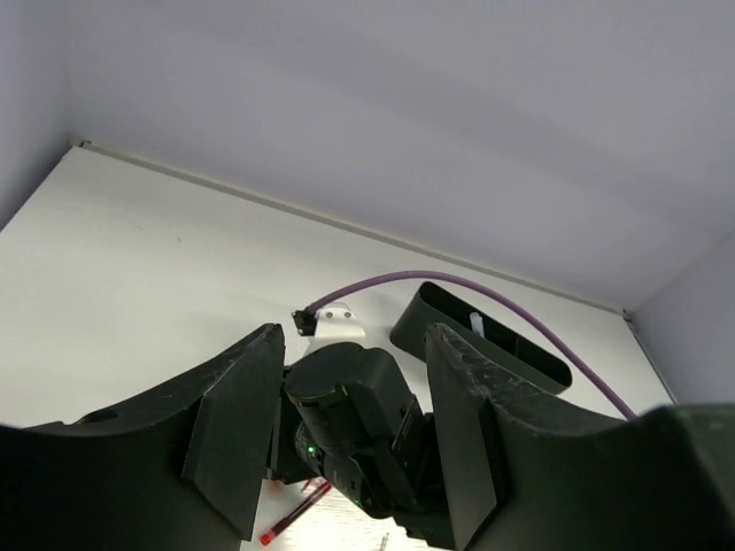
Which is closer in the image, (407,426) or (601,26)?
(407,426)

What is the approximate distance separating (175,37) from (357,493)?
0.60 meters

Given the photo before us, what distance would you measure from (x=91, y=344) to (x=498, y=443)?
0.51 meters

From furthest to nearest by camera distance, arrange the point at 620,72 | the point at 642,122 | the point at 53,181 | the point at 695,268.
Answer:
the point at 695,268
the point at 642,122
the point at 620,72
the point at 53,181

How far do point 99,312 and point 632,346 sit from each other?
954 mm

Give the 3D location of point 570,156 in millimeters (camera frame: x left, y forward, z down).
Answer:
(-332, 744, -209)

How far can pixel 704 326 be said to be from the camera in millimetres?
884

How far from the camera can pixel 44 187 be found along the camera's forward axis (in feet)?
1.89

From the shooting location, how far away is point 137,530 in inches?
2.51

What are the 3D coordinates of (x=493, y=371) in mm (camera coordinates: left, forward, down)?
(-27, 98, 20)

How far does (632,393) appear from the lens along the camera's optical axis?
31.99 inches

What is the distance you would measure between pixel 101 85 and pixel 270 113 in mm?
236

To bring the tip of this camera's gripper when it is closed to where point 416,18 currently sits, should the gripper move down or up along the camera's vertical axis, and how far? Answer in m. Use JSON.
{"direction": "up", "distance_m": 0.363}

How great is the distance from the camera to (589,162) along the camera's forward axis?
753 millimetres

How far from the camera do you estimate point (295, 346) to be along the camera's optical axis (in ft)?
1.88

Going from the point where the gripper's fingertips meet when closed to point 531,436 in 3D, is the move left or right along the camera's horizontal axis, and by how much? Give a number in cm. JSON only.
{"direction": "right", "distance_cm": 2.5}

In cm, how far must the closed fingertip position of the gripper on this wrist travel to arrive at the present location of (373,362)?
13.6

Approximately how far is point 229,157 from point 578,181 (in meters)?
0.59

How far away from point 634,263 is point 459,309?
53.0cm

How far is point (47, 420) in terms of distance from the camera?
400 mm

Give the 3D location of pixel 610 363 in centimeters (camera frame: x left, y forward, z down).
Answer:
(-45.5, 84.7, 15.4)

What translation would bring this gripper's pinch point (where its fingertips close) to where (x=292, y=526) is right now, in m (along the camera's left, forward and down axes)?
(0.069, 0.276, 0.217)

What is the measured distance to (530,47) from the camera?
24.33 inches

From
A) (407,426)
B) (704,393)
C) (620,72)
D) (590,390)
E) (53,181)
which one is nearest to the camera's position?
(407,426)

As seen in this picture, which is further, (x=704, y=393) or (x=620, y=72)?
(x=704, y=393)

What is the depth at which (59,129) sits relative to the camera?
2.106ft

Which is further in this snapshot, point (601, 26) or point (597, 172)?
point (597, 172)
